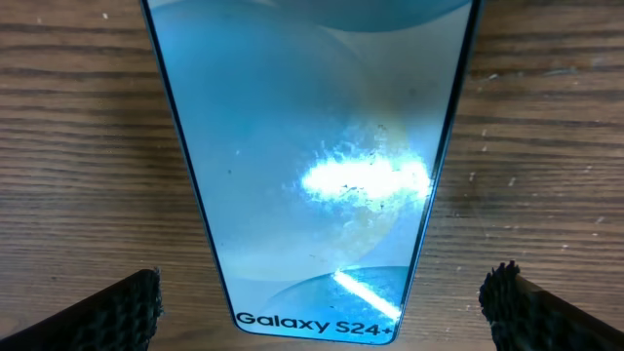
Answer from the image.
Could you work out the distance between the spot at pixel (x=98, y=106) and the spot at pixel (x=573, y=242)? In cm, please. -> They're about 16.6cm apart.
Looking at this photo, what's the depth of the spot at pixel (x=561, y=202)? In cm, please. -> 10.2cm from the camera.
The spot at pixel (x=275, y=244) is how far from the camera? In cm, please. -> I'd say 11.2cm.
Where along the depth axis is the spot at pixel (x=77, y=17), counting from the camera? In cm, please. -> 8.3cm, roughly.
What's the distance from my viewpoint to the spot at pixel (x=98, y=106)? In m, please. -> It's roughly 0.098m from the lens.
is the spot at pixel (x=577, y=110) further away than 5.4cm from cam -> yes
